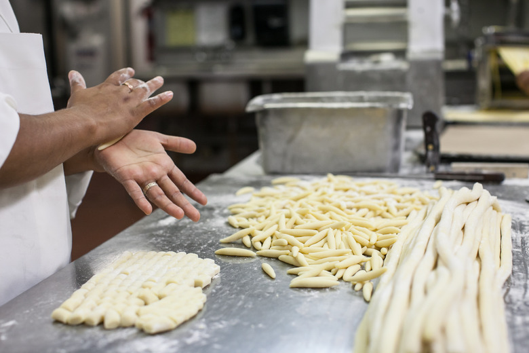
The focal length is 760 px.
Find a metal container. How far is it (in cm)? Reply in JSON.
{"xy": [331, 131], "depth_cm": 145.7}
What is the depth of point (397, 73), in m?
1.942
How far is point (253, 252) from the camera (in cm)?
102.1
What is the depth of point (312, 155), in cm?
147.7
